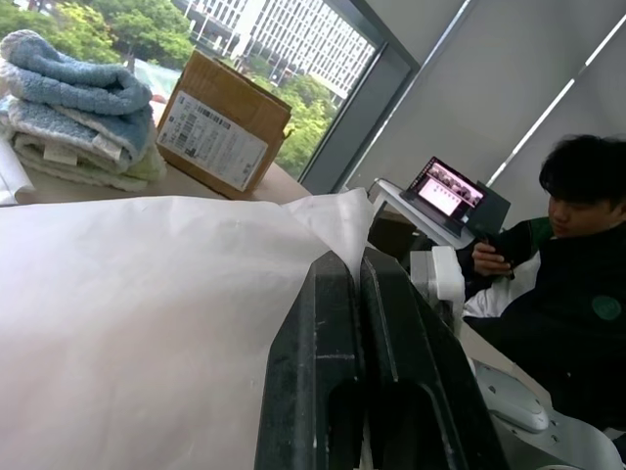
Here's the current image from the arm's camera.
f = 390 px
For pixel column 424, row 238 and pixel column 475, row 258, whose distance to the camera is larger?
pixel column 424, row 238
For the white bag cloth near column 147, row 312 and the laptop near column 455, row 191, whose distance to the camera is larger?
laptop
For pixel column 233, row 164 and pixel column 87, row 262, whose distance to the camera is larger?
pixel column 233, row 164
For pixel column 450, row 190 and pixel column 410, row 332, whose distance to the camera is larger?
pixel column 450, row 190
Tell me if pixel column 412, row 341 is nearer to the camera than 5 centimetres.
no
